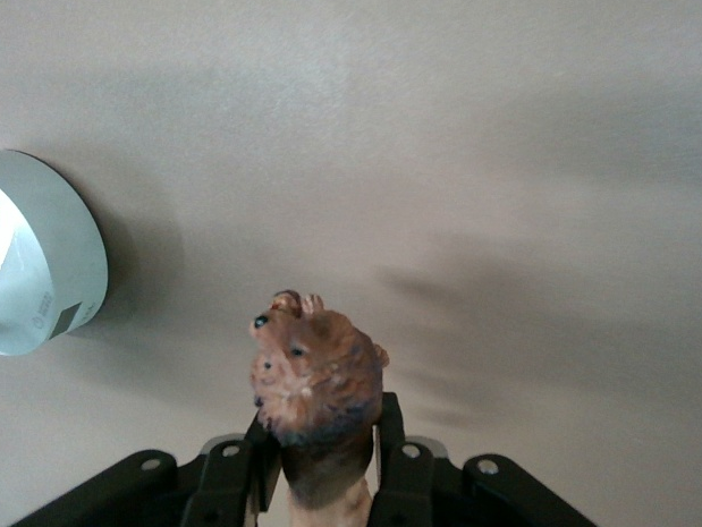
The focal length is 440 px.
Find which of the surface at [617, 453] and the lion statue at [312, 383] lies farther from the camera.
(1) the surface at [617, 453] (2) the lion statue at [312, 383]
(1)
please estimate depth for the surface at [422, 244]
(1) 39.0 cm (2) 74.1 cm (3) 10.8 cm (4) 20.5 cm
(4)
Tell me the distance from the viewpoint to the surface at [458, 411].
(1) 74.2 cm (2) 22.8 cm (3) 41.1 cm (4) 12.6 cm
(2)
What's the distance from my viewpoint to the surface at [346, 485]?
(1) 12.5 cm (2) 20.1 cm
(1)
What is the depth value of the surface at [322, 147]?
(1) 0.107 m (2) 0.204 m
(2)
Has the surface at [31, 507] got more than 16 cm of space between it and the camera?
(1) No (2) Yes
(2)
